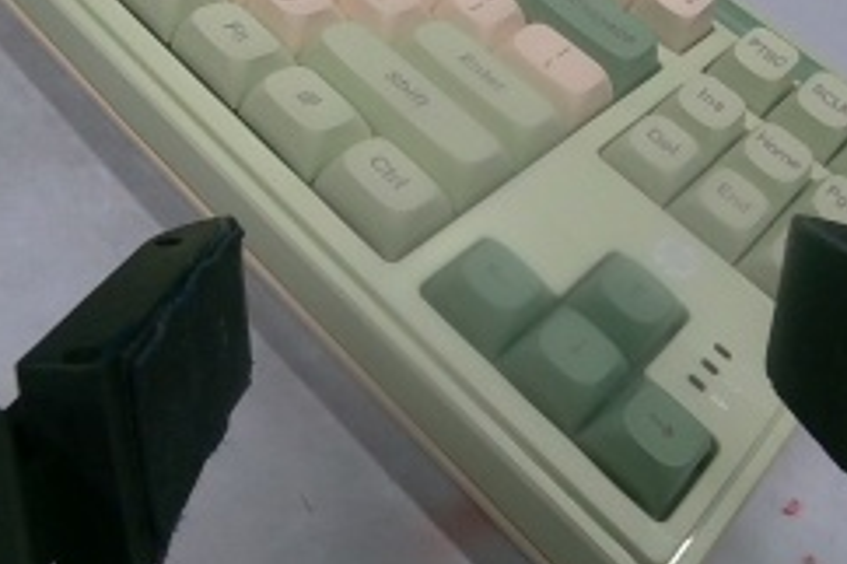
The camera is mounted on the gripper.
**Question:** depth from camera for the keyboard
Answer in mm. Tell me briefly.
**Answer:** 161 millimetres, roughly.

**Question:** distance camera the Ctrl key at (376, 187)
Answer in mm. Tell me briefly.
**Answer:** That's 144 millimetres.

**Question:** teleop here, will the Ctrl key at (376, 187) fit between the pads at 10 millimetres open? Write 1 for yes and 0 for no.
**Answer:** 0

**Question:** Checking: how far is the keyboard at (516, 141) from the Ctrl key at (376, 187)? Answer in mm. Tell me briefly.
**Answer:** Best guess: 34 millimetres.

